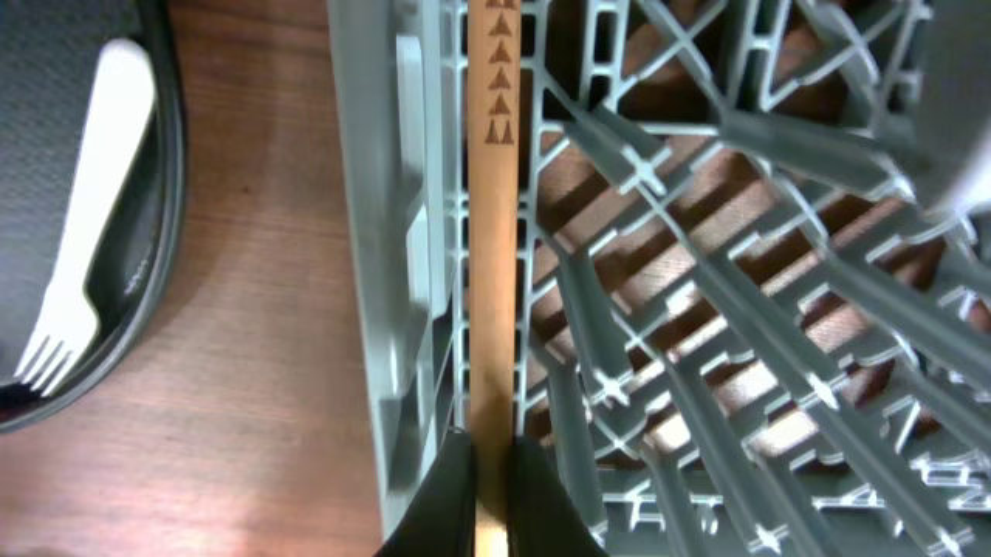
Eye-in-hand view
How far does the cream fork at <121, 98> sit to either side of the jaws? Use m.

0.132 metres to the left or so.

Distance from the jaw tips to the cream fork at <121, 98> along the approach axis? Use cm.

11.4 centimetres in the pointing direction.

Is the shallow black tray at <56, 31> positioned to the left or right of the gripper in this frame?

Easy: left.

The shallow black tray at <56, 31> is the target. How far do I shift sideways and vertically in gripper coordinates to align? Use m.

It's 0.154 metres to the left and 0.077 metres up in the gripper's frame.

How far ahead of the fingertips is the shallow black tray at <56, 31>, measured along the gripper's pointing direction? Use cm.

12.3 centimetres forward.

